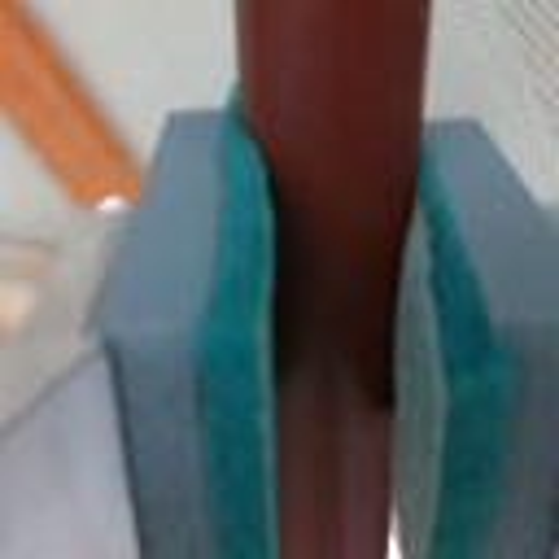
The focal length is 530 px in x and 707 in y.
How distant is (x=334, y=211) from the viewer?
0.249 ft

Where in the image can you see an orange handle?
(67, 111)

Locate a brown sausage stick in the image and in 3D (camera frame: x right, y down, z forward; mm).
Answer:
[329, 198], at (7, -9, 75)
